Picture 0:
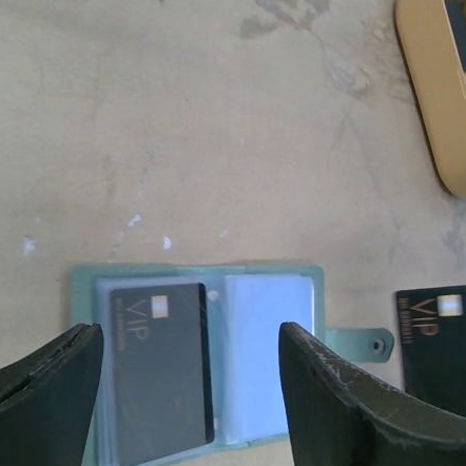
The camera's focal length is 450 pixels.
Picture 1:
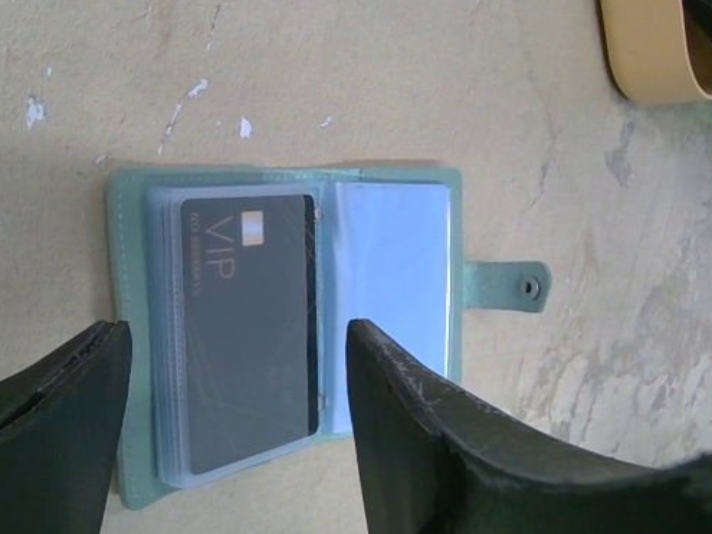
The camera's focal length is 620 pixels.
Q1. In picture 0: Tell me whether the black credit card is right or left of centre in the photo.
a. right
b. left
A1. b

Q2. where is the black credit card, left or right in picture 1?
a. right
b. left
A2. b

